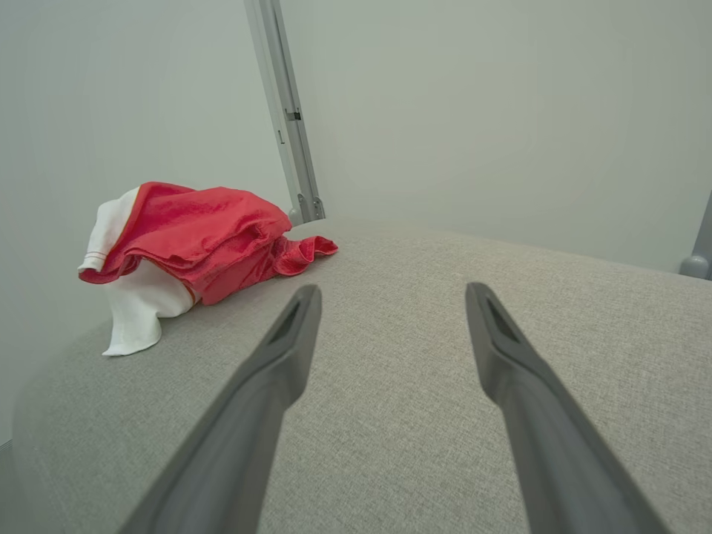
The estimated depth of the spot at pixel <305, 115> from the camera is 1066 millimeters.
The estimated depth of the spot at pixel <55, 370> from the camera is 394 millimeters.
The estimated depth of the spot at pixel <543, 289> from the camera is 347 millimeters.
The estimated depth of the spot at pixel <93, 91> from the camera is 671 millimeters.
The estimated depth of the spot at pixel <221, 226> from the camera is 391 millimeters.
